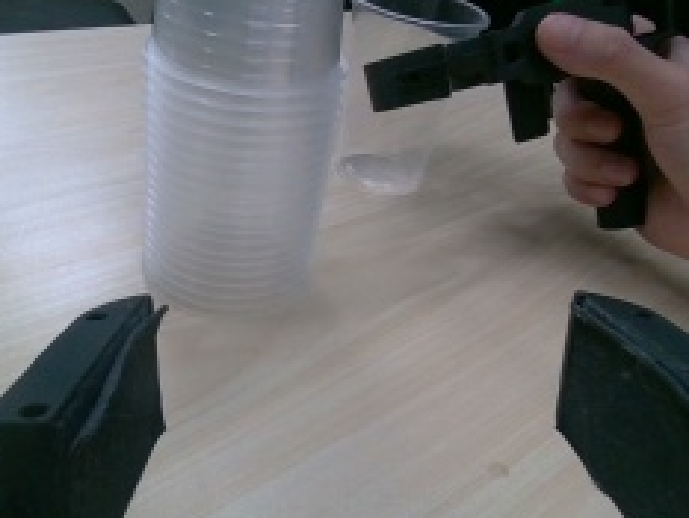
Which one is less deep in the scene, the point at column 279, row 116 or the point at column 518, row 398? the point at column 279, row 116
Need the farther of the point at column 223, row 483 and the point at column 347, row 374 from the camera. the point at column 347, row 374
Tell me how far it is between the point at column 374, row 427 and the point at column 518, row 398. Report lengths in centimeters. 6 cm
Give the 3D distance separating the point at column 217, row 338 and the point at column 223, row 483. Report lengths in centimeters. 6 cm
